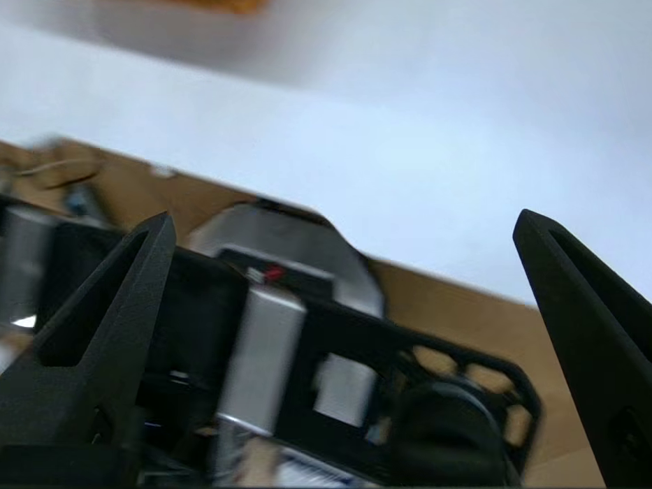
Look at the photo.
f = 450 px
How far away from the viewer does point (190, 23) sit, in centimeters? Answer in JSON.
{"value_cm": 47.2}
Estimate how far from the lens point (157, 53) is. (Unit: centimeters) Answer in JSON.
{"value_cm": 47.8}
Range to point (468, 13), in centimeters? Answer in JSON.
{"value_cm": 41.7}
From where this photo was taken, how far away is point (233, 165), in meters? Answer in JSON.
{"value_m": 0.455}
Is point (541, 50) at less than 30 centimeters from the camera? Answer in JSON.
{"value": false}
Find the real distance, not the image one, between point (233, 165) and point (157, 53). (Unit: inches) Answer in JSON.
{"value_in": 6.1}
